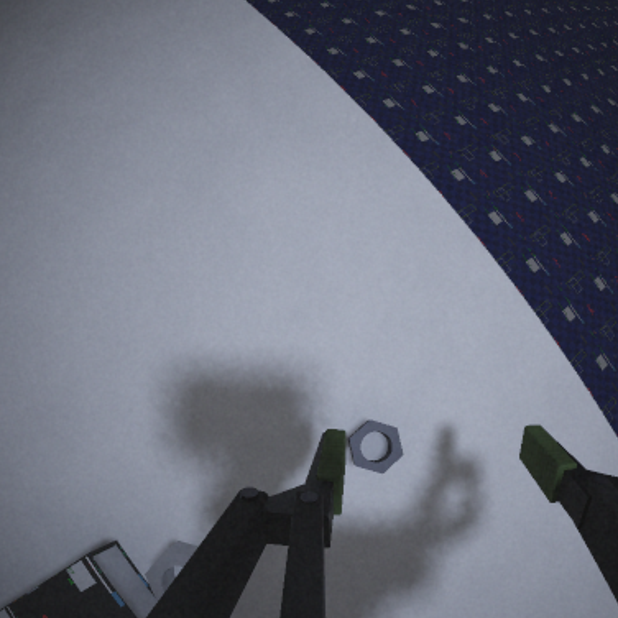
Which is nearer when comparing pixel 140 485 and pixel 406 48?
pixel 140 485

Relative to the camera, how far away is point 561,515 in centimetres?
18.4

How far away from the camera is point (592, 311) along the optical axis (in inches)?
45.40

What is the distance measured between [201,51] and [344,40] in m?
1.686

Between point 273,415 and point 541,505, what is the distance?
0.171 metres

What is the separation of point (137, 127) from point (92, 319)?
6.33 inches

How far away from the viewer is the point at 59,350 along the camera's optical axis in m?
0.226

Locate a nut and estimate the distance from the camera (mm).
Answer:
(393,446), 192 mm

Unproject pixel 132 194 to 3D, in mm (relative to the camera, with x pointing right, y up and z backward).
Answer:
(-130, 81, -259)

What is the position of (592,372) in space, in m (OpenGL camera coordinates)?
(0.962, -0.224, -1.087)

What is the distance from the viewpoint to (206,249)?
244mm

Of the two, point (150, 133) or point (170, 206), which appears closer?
point (170, 206)

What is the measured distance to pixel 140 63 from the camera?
310mm

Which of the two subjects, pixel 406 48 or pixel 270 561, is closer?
pixel 270 561

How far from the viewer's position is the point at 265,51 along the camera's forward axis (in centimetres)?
30.5

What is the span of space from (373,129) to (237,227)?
0.127 meters

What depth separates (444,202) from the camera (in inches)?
9.86

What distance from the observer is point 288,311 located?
0.754 feet
